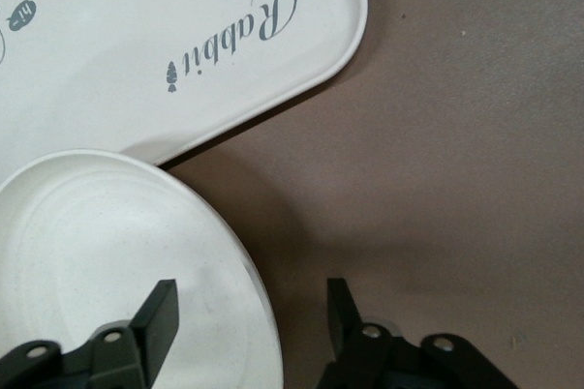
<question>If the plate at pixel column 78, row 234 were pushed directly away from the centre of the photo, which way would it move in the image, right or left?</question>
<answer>left</answer>
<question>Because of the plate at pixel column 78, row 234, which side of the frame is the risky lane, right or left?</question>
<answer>left</answer>
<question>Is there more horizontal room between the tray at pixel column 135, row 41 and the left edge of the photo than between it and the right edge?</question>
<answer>no</answer>
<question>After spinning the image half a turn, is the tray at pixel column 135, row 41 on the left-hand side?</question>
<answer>no</answer>
